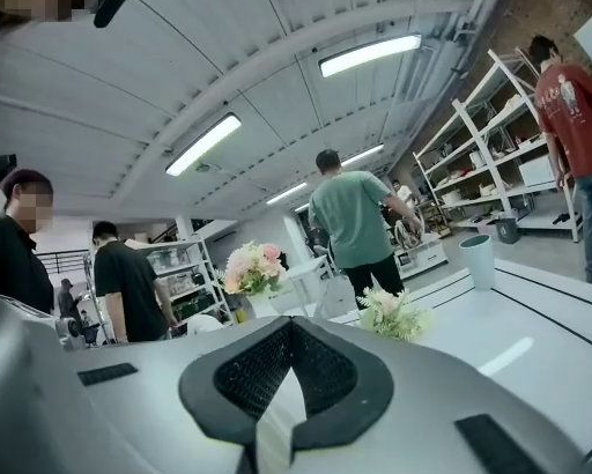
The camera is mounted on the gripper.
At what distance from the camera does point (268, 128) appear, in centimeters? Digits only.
249
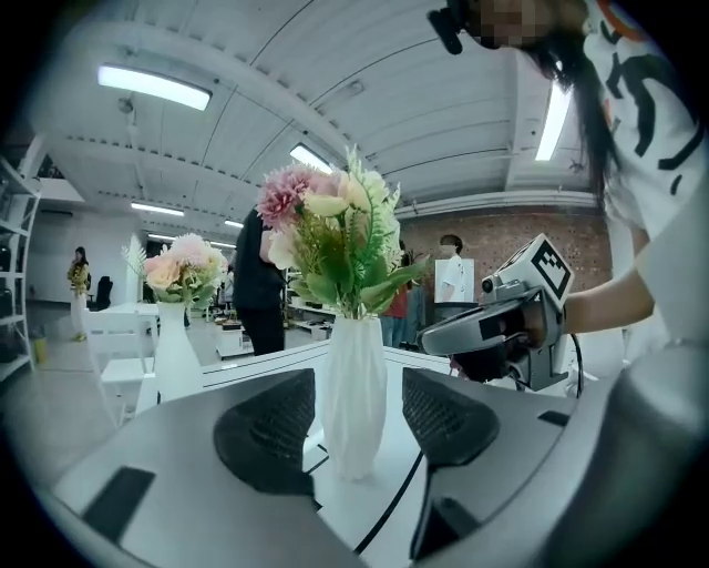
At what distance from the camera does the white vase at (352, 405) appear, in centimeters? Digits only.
13
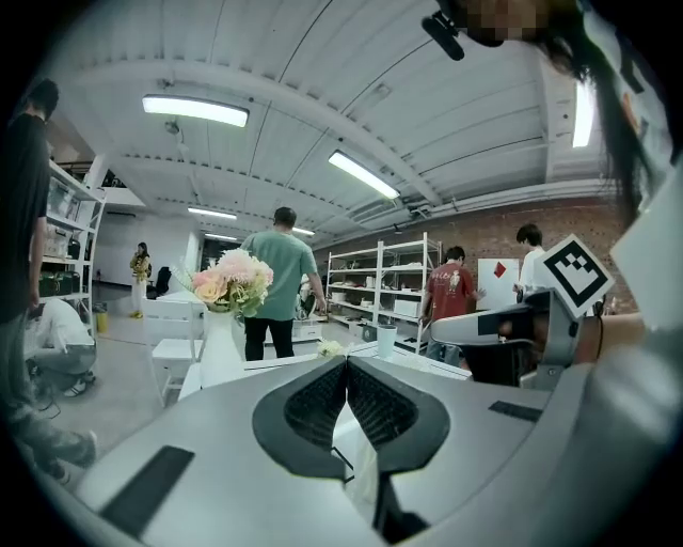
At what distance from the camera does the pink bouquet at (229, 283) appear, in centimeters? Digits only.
25
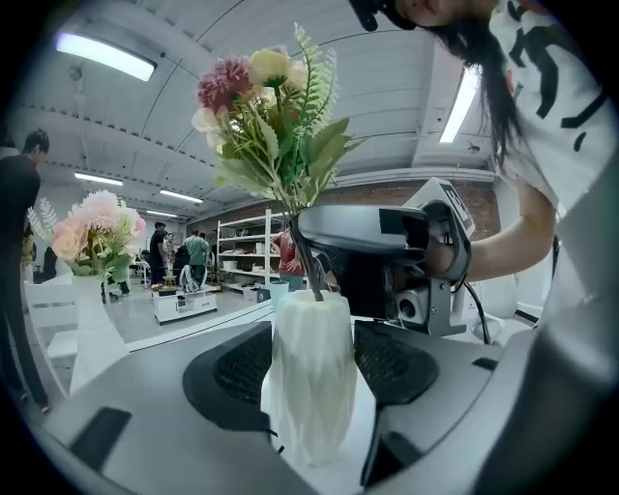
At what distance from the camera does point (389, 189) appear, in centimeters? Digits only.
268
